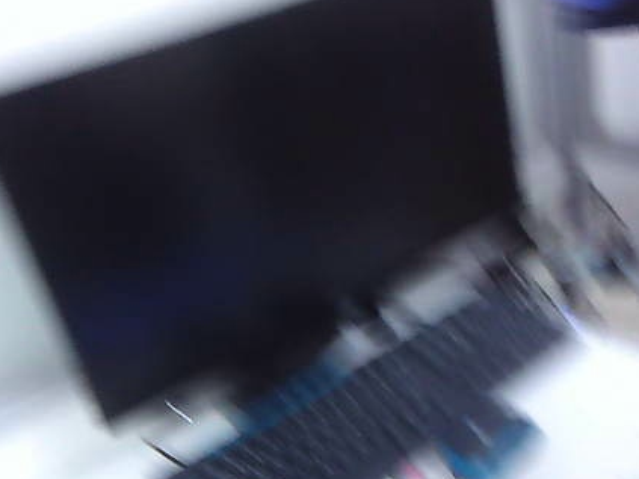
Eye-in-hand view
Give me the depth of the point at (83, 142). No need to be exact. -> 54 centimeters
Camera-to-point at (473, 53) range? No need to be exact. -> 73 centimeters
Estimate how far from the lens the point at (589, 97) is. No need to be exact. -> 97 centimeters
